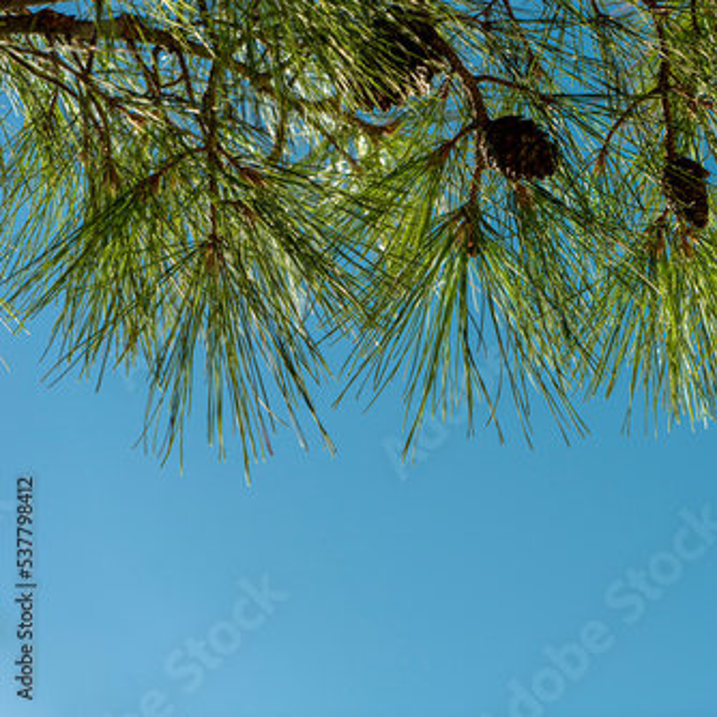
At what distance from the camera does the pine cone located at <518, 149> appear? -> About 150 cm.
Which has the lower depth value, the spot at <254, 205> or the spot at <630, 295>? -> The spot at <254, 205>.
How far is the spot at <411, 65> from where the picture was taken? -> About 153 cm.
What's the range from the camera to the spot at <578, 1>? -> About 161 cm.
From the pine cone located at <518, 149>, how far is the spot at <630, 295>? -> About 30 cm.
